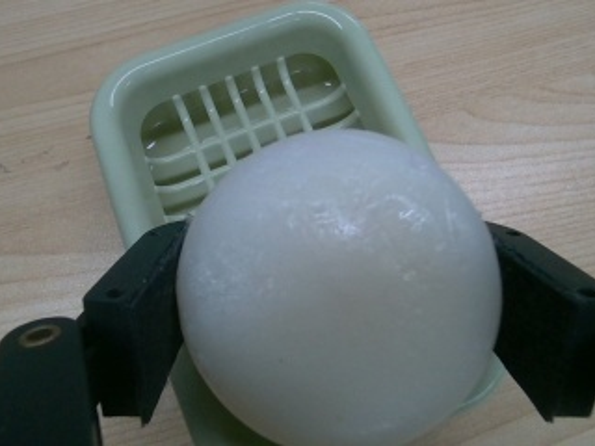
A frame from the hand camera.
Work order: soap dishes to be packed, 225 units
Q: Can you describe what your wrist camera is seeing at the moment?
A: A smooth, whitish, rounded object sits between two black gripper fingers, filling much of the view. Behind it is a pale green tray with a slotted grid, on a light wood-grain surface.
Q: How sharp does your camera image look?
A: The image is a little soft and grainy, but the main objects are still easy to make out.
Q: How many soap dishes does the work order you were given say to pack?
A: The work order says to pack 225 units.
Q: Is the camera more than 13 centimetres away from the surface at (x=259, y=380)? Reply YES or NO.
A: NO
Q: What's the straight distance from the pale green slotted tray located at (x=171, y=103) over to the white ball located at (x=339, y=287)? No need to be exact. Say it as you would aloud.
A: nine centimetres
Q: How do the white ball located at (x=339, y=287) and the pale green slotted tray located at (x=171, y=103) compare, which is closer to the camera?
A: the white ball
